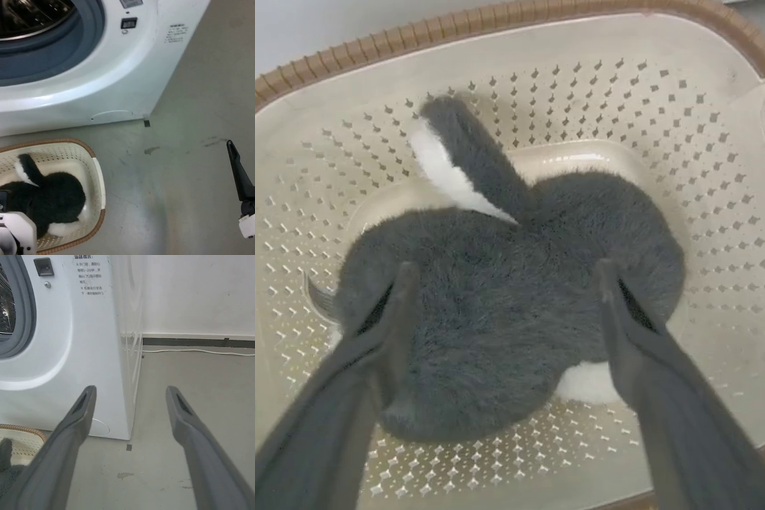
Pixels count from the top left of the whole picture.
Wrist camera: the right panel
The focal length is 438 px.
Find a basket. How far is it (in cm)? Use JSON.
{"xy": [487, 20], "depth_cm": 21.5}
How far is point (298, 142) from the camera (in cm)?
24.2
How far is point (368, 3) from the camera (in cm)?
26.9
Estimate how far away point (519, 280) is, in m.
0.233
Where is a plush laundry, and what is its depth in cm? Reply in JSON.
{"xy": [514, 333], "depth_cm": 22.9}
